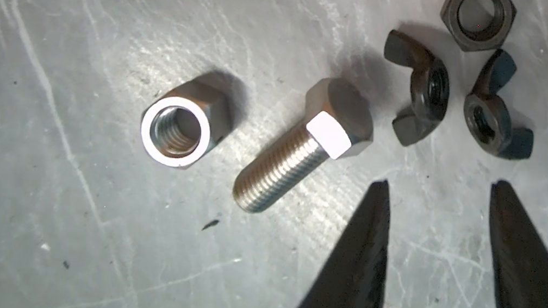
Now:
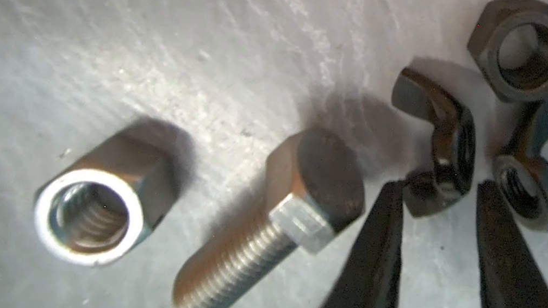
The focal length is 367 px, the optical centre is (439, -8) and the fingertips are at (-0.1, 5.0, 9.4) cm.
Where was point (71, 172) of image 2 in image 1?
[165, 98]
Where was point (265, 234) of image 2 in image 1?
[304, 145]
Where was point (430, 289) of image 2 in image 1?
[419, 211]
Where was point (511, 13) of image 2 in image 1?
out of view
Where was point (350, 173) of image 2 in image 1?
[361, 107]
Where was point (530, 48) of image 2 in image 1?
[489, 15]
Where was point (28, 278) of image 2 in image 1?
[130, 185]
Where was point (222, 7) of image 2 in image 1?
out of view
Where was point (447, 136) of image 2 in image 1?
[421, 74]
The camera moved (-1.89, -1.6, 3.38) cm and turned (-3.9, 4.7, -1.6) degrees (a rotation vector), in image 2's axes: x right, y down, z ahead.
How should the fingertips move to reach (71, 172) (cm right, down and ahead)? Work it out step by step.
Match in image 1: (165, 98)
Lens distortion: small
Corrected for the turn = (165, 98) rotated by (3.9, -4.7, 1.6) degrees = (118, 69)
Parallax in y = 69 - 172 = -103 px
Pixels from centre = 69 - (-8) = 77 px
Depth = (focal length × move down - pixels from centre × move ahead) / parallax = (367 × (-1.6) - 77 × 3.38) / (-103) = (-587.2 - 260.26) / (-103) = -847.46 / (-103) = 8.2 cm
Right of the camera ≈ -8.3 cm
Down from the camera ≈ 3.8 cm
From the fingertips = (right, down, depth) - fingertips = (-8.3, 3.8, 8.2) - (-0.1, 5.0, 9.4) = (-8.2, -1.2, -1.2) cm
If I closed now, would that point be between the fingertips? no
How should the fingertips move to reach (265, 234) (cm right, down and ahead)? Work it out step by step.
Match in image 1: (304, 145)
Lens distortion: small
Corrected for the turn = (304, 145) rotated by (3.9, -4.7, 1.6) degrees = (269, 117)
Parallax in y = 117 - 234 = -117 px
Pixels from centre = 117 - (-8) = 125 px
Depth = (focal length × move down - pixels from centre × move ahead) / parallax = (367 × (-1.6) - 125 × 3.38) / (-117) = (-587.2 - 422.5) / (-117) = -1009.7 / (-117) = 8.6 cm
Right of the camera ≈ -4.1 cm
Down from the camera ≈ 5.4 cm
From the fingertips = (right, down, depth) - fingertips = (-4.1, 5.4, 8.6) - (-0.1, 5.0, 9.4) = (-4.0, 0.4, -0.8) cm
If I closed now, would that point be between the fingertips? maybe
